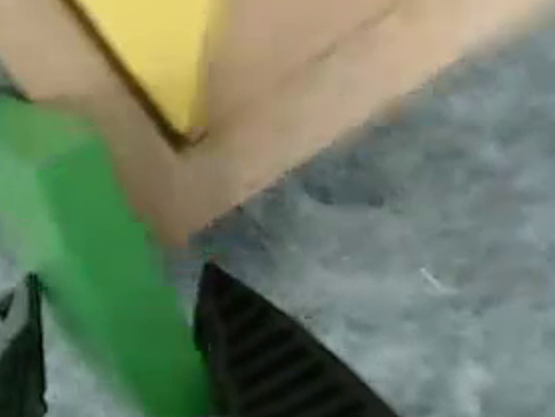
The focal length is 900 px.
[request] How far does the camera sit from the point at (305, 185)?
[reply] 5.0 in
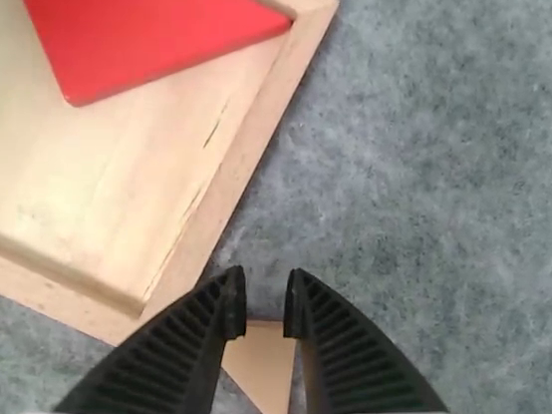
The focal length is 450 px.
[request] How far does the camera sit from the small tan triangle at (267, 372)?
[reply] 5.6 in
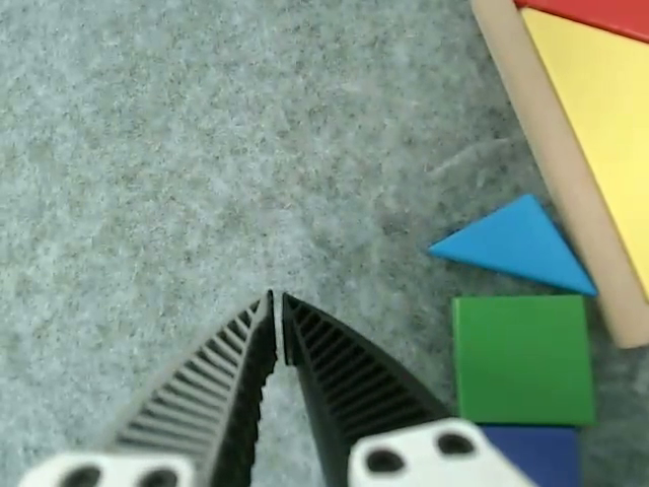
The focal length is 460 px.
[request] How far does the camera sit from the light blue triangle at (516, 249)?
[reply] 5.3 in
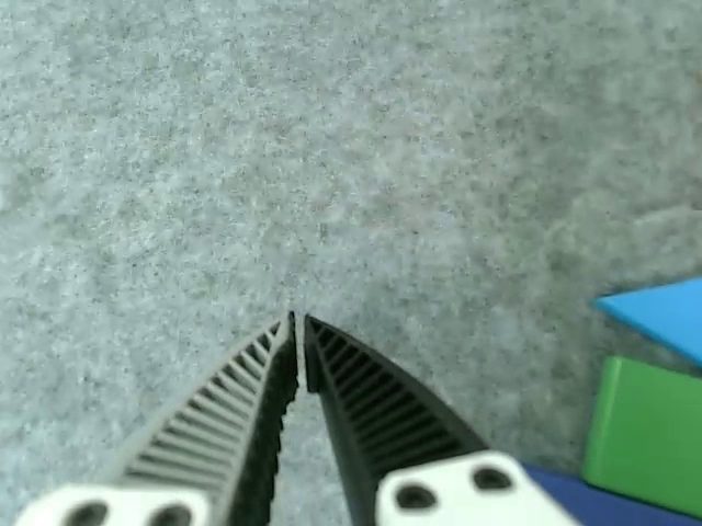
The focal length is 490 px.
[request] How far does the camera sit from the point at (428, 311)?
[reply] 6.0 in
